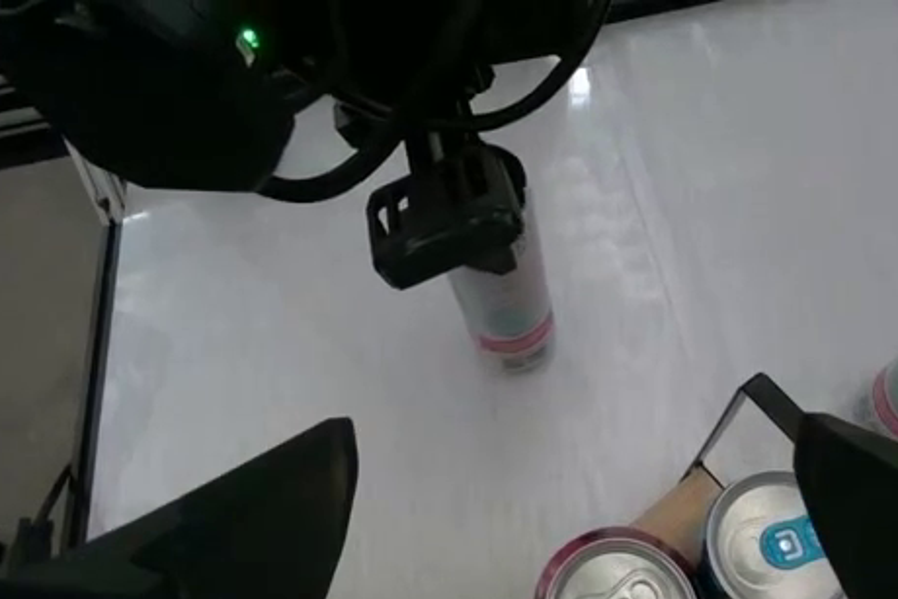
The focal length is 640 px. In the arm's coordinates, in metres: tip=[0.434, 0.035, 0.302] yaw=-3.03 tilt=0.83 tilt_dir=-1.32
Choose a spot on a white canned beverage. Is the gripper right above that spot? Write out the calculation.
White canned beverage: pixel (508, 309)
Spot straight below the gripper: (601, 567)
Offset right in the image ~ -0.043 m
Offset up in the image ~ 0.143 m
Image right, in the arm's axes = (cos(yaw), sin(yaw)) = (cos(-3.03), sin(-3.03)) = (-0.994, -0.111)
Image up, in the arm's axes = (-sin(yaw), cos(yaw)) = (0.111, -0.994)
Move = offset right * image right + offset up * image up = -0.043 * (-0.994, -0.111) + 0.143 * (0.111, -0.994) = (0.059, -0.137) m
Goal = tip + move = (0.434, 0.035) + (0.059, -0.137) = (0.493, -0.102) m
Distance to move = sqrt(0.059**2 + (-0.137)**2) = 0.149 m
Lined up (within 0.02 m)? 0.149 >= 0.02, so no
